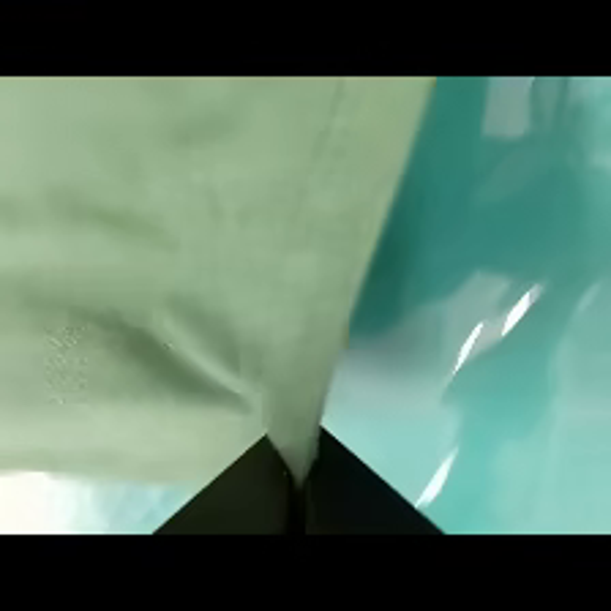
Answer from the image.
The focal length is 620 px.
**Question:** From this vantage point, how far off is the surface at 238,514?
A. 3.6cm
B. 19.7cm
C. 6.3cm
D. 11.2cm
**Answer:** D

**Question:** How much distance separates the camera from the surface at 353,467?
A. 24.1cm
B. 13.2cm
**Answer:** B

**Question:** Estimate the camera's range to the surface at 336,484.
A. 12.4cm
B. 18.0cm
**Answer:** A

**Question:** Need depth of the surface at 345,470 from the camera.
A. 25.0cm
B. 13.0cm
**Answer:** B

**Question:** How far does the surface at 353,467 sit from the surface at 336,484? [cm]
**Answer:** 1.0cm.

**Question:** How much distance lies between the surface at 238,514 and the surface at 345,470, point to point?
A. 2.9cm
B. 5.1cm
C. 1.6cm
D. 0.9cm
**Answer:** A

